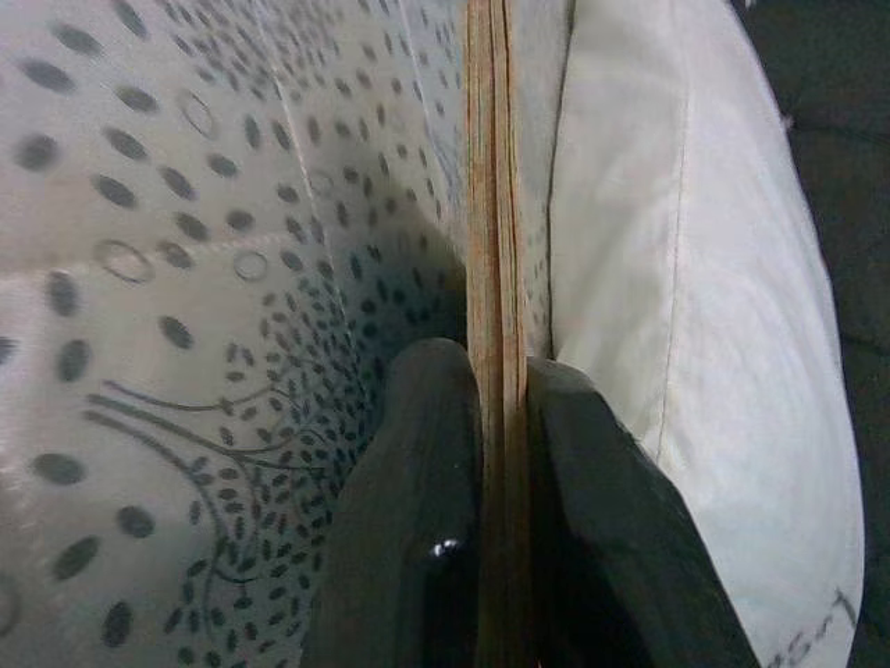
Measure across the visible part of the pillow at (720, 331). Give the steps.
Physical span ≈ 16.4 cm
Opposite edges: (557, 356), (833, 314)
Span in the image = √((833 - 557)² + (356 - 314)²) = 279 px
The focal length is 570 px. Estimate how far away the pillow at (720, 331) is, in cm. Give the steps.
Distance = focal length · physical span / span in the image = 570 · 16.4 / 279 = 33.5 cm
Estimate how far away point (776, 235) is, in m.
0.338
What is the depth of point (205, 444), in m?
0.111
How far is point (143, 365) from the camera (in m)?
0.103
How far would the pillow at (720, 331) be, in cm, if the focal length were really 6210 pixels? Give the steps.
Distance = focal length · physical span / span in the image = 6210 · 16.4 / 279 = 365.0 cm
